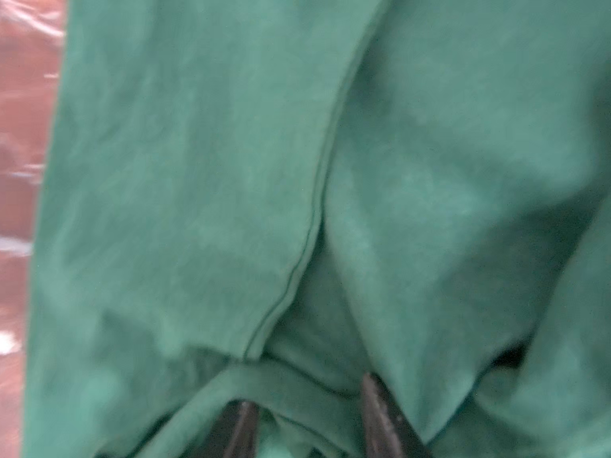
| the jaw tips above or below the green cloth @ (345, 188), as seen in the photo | below |
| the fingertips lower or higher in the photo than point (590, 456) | higher |
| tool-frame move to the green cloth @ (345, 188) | right: 0.013 m / up: 0.060 m / forward: 0.028 m |
